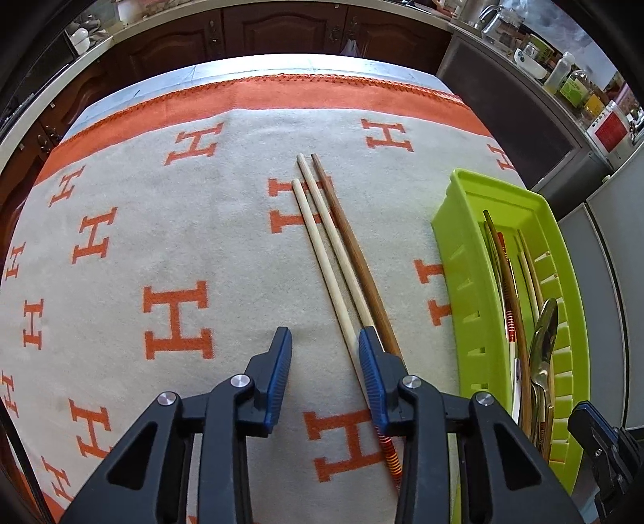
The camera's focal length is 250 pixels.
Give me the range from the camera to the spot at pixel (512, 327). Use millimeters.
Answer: approximately 134 millimeters
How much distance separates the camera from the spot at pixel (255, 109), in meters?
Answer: approximately 0.193 meters
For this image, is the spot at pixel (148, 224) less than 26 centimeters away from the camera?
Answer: yes
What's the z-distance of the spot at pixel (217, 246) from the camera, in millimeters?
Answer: approximately 141 millimeters
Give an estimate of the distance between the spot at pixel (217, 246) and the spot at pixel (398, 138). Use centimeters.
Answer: approximately 18.4 centimeters
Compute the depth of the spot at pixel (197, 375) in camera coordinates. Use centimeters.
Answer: approximately 11.4 centimeters
